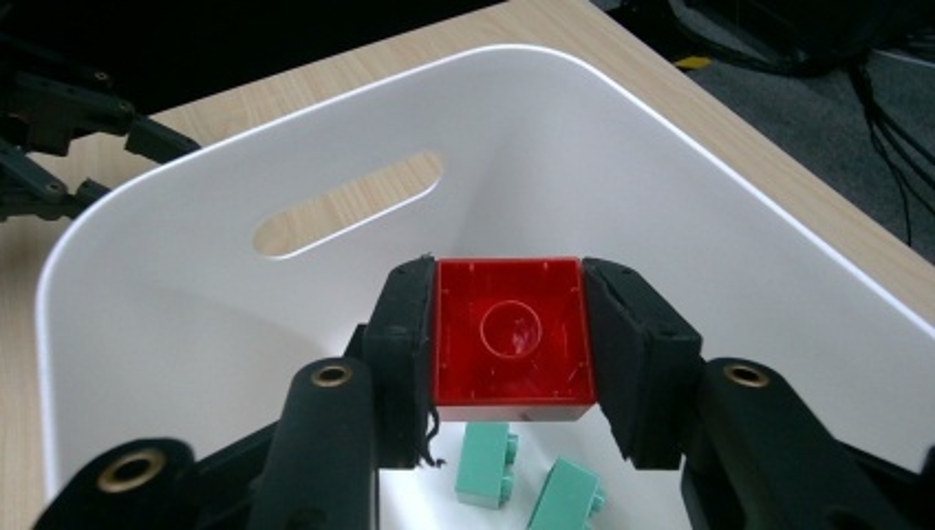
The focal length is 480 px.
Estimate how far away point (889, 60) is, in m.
1.41
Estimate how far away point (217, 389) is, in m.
0.18
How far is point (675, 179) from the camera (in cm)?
15.8
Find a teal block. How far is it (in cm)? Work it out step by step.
Position in the image: (488, 449)
Opposite edges: (462, 459), (510, 467)
Apparent span = sqrt((510 - 462)**2 + (467 - 459)**2) = 49 px
Physical span ~ 2.1 cm
Distance = focal length * physical span / apparent span = 480 * 2.1 / 49 = 20.6 cm
